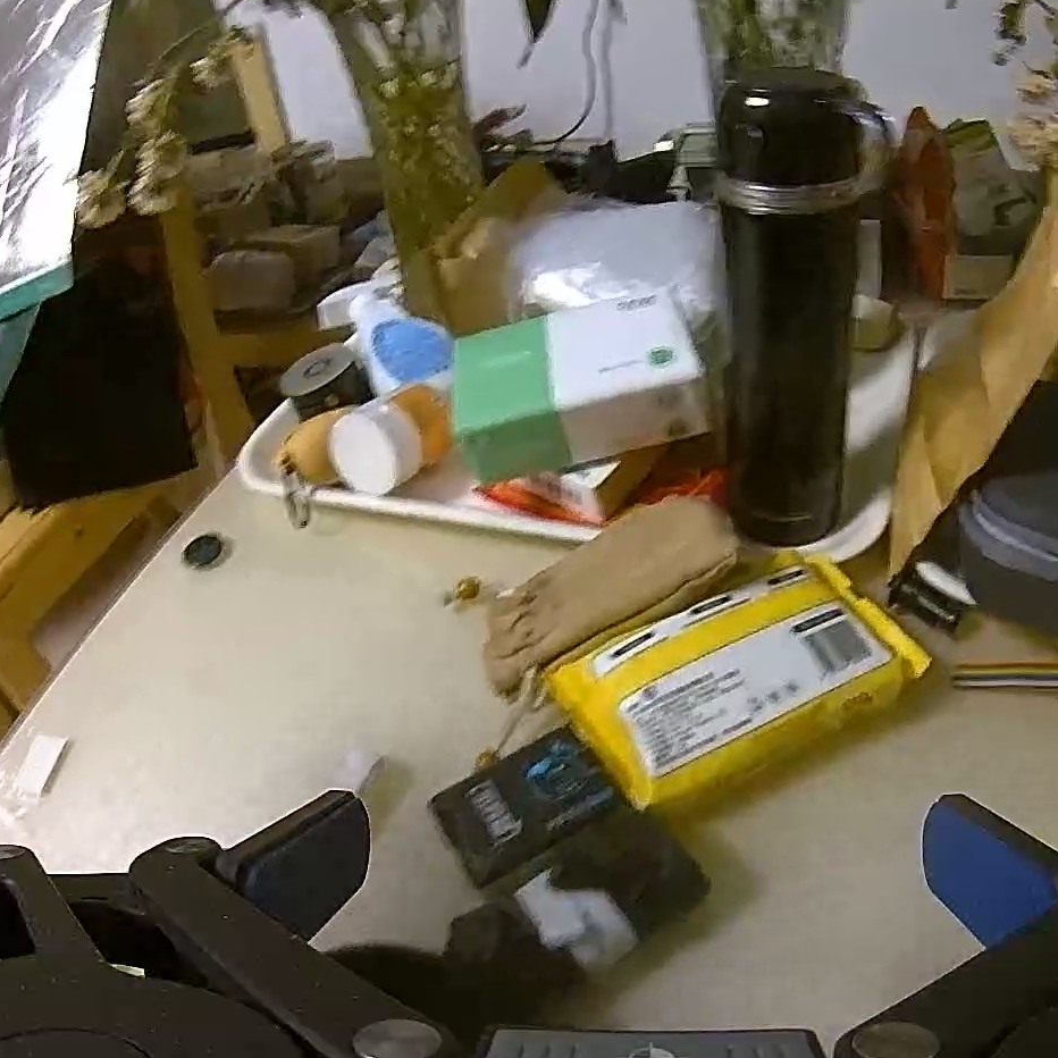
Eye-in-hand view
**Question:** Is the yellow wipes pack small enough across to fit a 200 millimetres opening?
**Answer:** yes

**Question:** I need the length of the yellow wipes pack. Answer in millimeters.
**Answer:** roughly 144 millimetres

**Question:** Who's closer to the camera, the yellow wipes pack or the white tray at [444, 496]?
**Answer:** the yellow wipes pack

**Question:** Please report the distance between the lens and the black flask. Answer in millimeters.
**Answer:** roughly 297 millimetres

